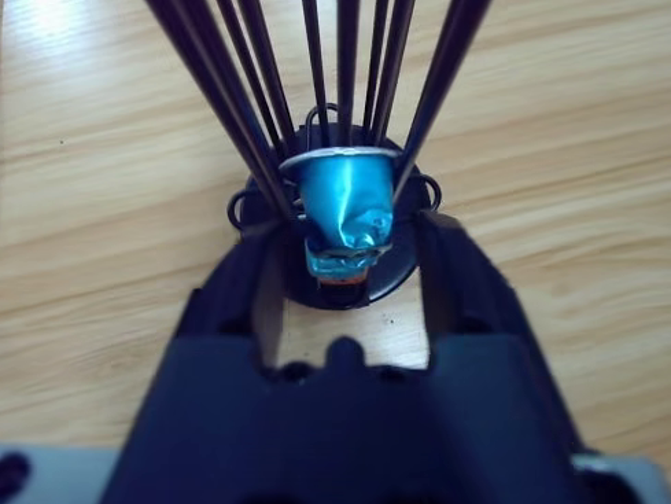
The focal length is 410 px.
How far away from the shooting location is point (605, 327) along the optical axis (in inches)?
9.02

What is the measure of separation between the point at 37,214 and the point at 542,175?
30.2 centimetres

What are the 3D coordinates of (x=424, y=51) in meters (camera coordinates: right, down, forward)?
(0.057, -0.129, 0.257)

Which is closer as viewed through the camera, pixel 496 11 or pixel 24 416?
pixel 24 416

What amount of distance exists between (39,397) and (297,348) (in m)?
0.14

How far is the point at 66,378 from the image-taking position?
0.23m

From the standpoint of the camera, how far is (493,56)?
25.7 cm

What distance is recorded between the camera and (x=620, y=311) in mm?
231

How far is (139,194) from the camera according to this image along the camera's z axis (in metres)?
0.24

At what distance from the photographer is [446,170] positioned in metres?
0.24

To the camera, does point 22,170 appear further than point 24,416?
Yes

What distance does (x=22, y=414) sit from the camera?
22.3 cm

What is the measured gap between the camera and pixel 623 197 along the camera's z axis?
242 millimetres

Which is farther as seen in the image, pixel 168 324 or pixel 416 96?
pixel 416 96

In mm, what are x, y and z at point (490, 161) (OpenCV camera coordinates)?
(95, -55, 246)

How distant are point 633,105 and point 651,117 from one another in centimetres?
1.3

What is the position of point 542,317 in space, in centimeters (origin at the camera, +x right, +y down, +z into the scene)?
(11.8, 3.7, 23.0)

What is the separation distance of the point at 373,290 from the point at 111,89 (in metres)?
0.20

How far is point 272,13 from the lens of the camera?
0.26 meters

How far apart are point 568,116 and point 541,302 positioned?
0.12 meters

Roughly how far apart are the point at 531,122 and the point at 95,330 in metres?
0.28
